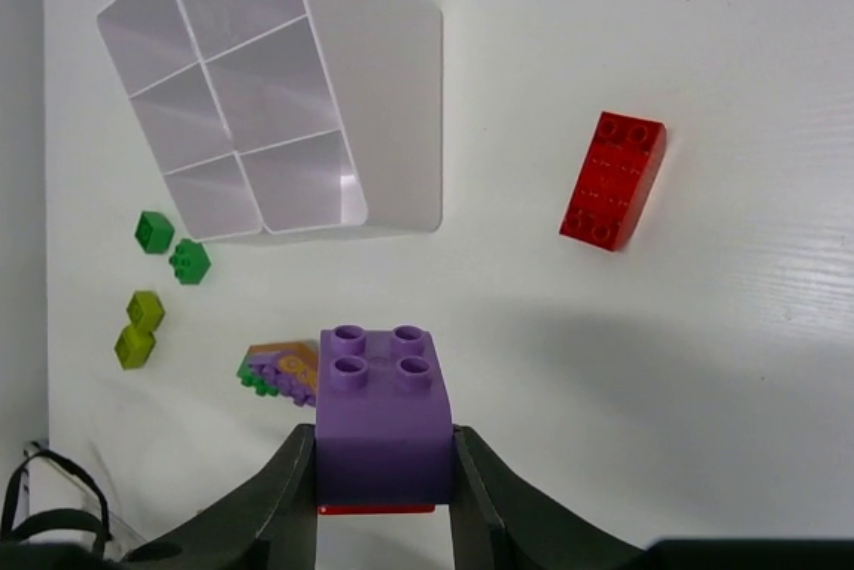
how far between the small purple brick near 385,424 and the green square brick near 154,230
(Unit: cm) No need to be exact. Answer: The small purple brick near 385,424 and the green square brick near 154,230 sit about 52cm from each other.
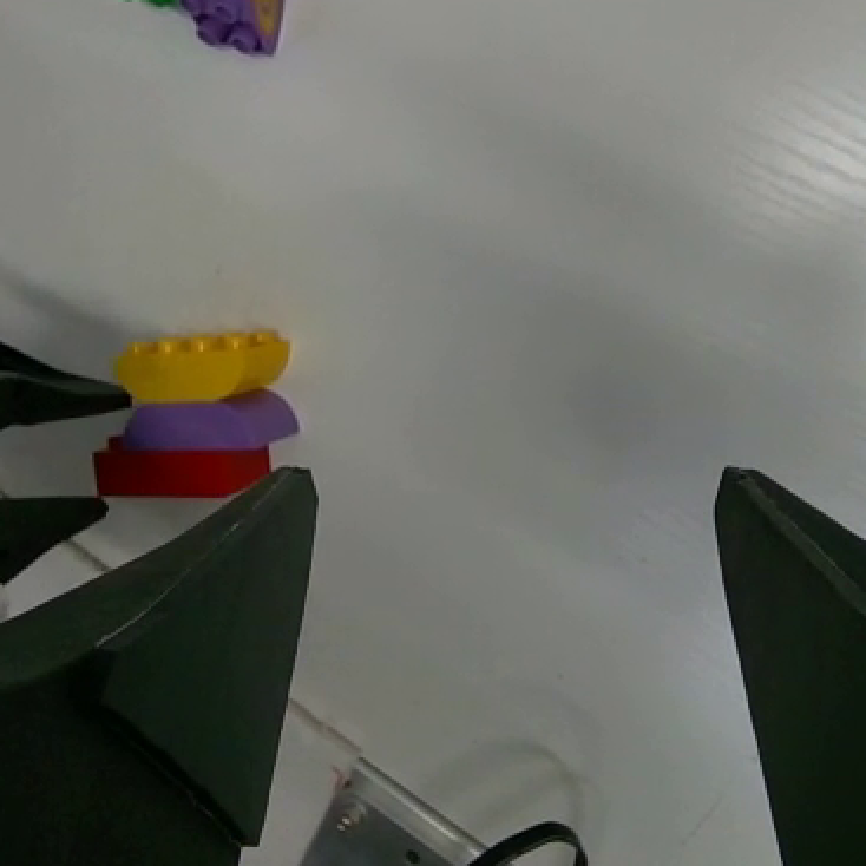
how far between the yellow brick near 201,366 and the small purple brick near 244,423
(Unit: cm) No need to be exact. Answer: The yellow brick near 201,366 and the small purple brick near 244,423 sit about 3cm from each other.
